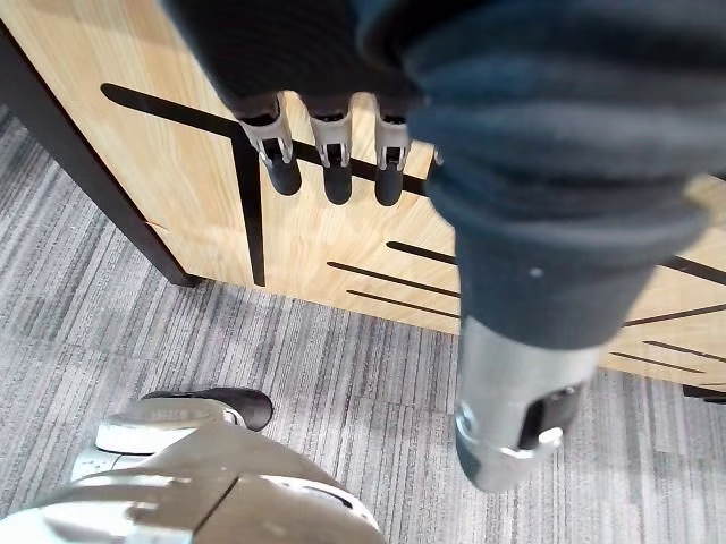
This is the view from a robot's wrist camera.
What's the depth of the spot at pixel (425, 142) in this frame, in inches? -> Roughly 2.6in from the viewpoint.
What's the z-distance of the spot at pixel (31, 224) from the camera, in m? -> 0.590m, roughly.
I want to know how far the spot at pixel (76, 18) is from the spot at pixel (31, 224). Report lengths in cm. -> 63.5cm or so.
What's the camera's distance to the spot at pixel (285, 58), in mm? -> That's 68mm.
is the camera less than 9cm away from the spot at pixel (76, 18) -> No
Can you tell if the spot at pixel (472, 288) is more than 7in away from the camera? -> No
